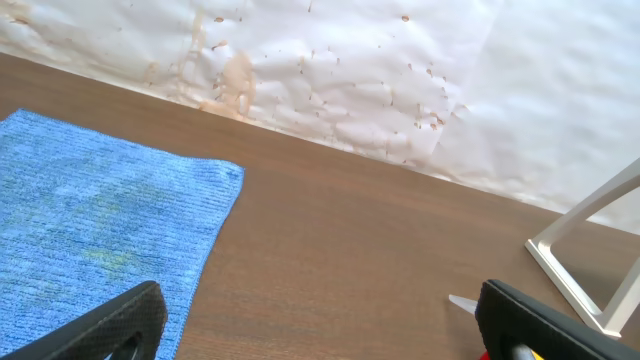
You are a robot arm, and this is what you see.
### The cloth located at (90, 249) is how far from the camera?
11.1 inches

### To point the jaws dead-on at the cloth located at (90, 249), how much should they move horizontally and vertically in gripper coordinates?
left 8.1 inches, down 4.1 inches

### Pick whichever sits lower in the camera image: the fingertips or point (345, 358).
point (345, 358)

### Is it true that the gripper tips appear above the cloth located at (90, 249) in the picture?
no

